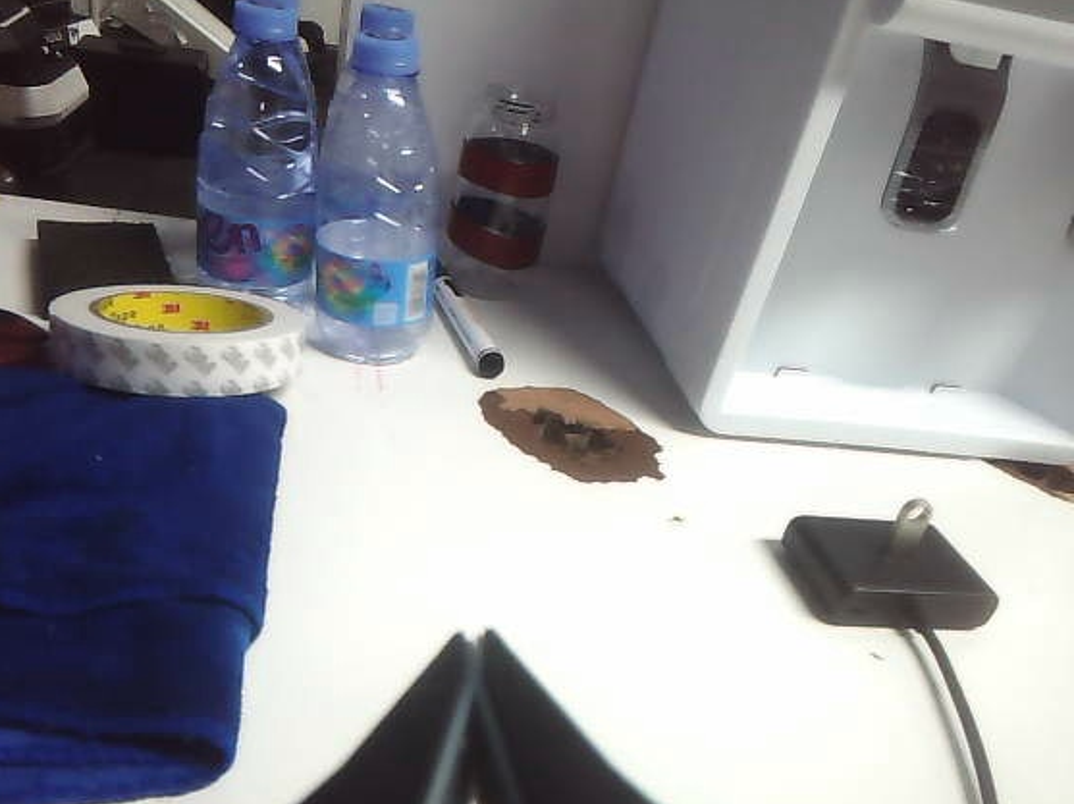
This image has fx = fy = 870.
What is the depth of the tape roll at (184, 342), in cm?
38.2
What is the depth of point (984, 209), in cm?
45.6
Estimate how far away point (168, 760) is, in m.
0.24
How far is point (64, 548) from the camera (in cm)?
28.2
